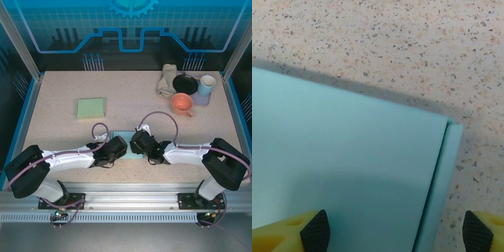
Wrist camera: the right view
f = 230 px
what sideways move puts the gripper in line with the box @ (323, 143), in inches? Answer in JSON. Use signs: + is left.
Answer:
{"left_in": 1.4}
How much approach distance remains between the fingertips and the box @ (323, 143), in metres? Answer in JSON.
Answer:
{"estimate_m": 0.027}
